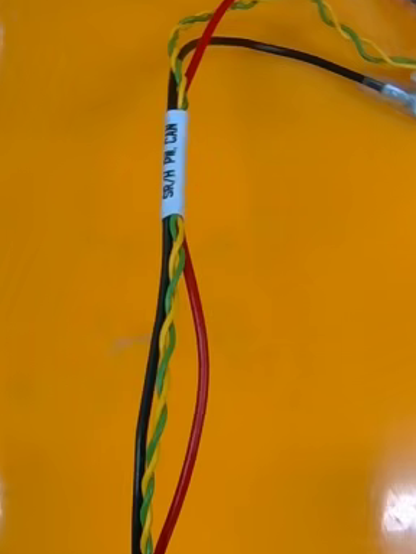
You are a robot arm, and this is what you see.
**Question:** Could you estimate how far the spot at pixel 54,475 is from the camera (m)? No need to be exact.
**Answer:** 0.18

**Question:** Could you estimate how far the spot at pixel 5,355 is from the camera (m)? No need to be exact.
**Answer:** 0.17

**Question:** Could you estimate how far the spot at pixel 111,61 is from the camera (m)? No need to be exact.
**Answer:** 0.15

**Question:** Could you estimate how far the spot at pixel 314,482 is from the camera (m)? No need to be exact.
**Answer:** 0.19

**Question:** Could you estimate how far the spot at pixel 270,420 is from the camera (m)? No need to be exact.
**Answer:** 0.18

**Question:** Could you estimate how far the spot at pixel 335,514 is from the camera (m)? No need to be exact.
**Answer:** 0.19

